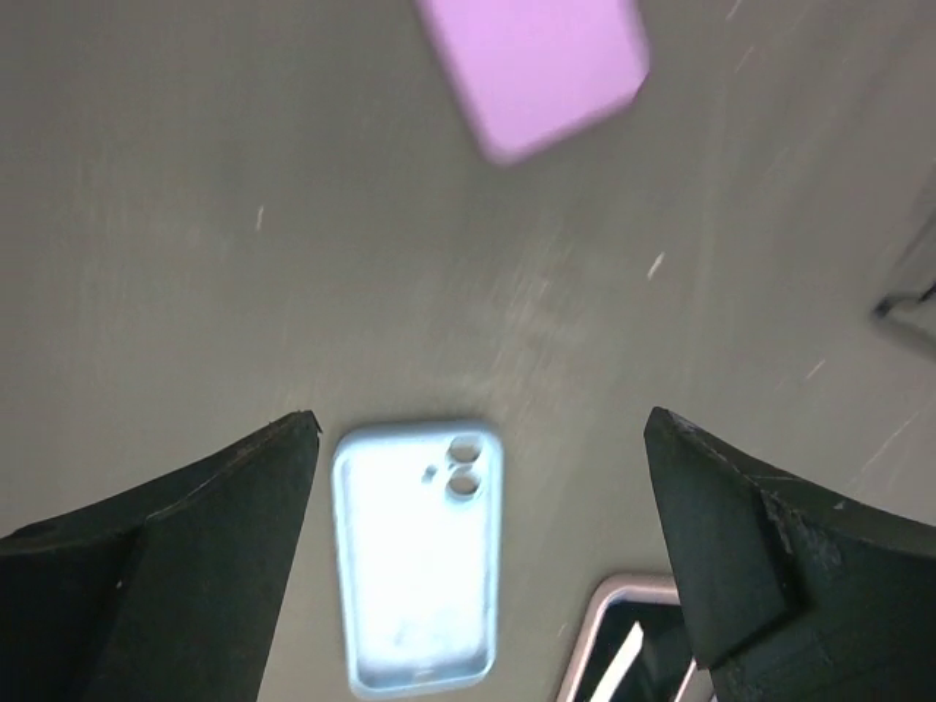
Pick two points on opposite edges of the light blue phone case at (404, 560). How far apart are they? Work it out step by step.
Physical size ≈ 8.0 cm
Edges: (338, 564), (497, 555)
Apparent size = √((497 − 338)² + (564 − 555)²) = 159 px
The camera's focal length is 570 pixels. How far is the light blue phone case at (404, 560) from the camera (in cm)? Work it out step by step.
Distance = focal length × physical size ÷ apparent size = 570 × 8.0 ÷ 159 = 28.7 cm
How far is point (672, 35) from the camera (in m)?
0.225
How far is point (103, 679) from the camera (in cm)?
7.0
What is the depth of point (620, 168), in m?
0.239
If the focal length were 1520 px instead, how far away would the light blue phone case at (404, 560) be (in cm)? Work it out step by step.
Distance = focal length × physical size ÷ apparent size = 1520 × 8.0 ÷ 159 = 76.5 cm
